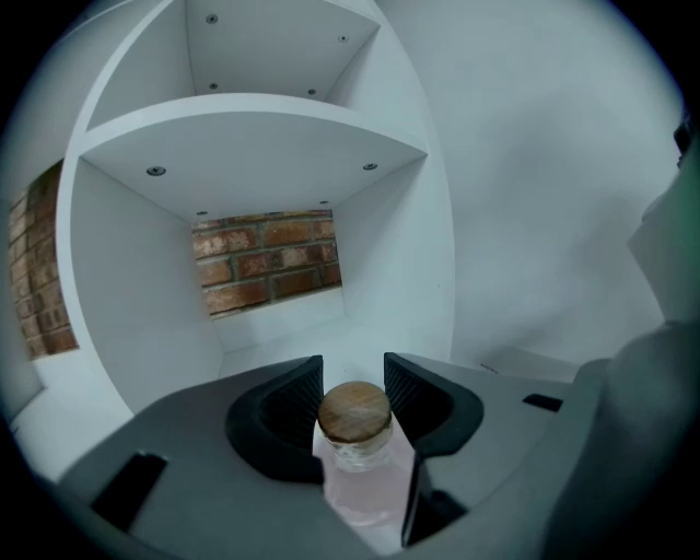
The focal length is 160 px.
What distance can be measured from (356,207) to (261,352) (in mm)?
284

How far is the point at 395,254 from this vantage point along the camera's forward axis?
201 mm

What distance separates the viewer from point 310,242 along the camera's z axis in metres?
0.39

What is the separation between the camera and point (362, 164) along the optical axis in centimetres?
14.1

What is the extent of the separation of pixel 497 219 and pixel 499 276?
0.473 ft

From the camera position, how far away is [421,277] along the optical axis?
175 millimetres

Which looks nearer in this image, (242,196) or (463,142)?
(242,196)

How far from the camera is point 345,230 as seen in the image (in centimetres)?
28.9

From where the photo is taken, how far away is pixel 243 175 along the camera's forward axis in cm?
11.7

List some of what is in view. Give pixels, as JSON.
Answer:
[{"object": "bottle", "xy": [356, 421]}]

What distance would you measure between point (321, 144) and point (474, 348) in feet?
1.98

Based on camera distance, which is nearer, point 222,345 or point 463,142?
point 222,345

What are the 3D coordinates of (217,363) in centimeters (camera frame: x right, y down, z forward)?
(-20.3, 13.0, 19.3)

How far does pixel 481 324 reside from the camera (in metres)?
0.39

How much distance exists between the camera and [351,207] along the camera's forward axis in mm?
256

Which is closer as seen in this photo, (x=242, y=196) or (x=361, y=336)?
(x=242, y=196)

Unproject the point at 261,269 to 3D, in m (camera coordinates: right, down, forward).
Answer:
(-0.195, -0.018, 0.336)

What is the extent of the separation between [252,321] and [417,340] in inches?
10.74
